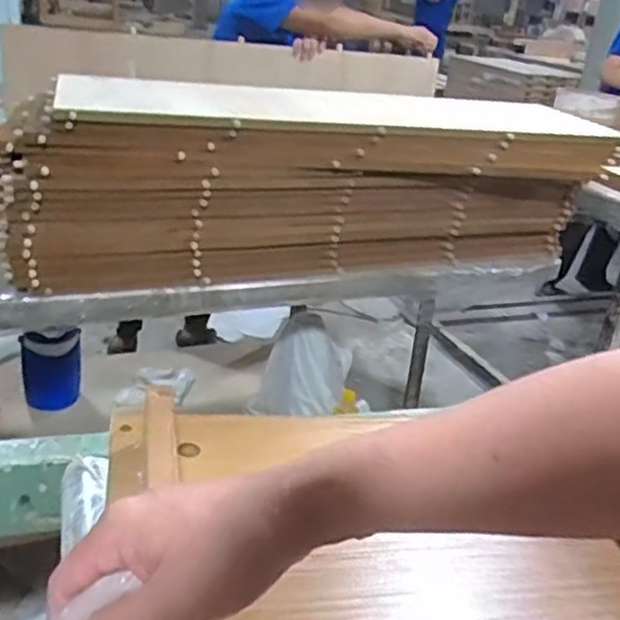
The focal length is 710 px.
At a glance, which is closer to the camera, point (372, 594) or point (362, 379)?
point (372, 594)

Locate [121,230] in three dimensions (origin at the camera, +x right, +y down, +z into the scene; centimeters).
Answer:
(-30.9, -13.1, 115.6)

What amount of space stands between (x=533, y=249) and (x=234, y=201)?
705 mm

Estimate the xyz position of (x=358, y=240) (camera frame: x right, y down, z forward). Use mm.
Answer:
(92, -134, 1355)

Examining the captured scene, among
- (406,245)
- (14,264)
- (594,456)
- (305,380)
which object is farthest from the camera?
(305,380)

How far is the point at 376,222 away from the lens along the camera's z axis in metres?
1.352

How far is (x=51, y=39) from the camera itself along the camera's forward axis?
1521mm

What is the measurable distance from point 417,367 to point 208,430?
105.7cm

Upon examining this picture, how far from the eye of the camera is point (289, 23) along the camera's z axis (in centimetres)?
180.5

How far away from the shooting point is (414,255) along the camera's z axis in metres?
1.437

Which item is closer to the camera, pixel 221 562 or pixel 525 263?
pixel 221 562

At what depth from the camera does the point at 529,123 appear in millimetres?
1705

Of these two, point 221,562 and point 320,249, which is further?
point 320,249

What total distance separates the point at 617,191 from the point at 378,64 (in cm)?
69.7

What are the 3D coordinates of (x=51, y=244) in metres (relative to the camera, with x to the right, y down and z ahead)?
(-0.408, -0.103, 1.111)

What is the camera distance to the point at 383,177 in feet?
4.246

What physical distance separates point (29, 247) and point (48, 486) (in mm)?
460

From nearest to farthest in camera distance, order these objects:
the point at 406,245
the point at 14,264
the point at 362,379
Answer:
the point at 14,264, the point at 406,245, the point at 362,379

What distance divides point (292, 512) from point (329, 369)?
1.392 m

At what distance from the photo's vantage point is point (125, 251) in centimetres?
117.2

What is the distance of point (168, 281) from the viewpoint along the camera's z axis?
1226mm

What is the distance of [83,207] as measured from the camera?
3.647 feet

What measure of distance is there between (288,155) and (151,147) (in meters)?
0.239
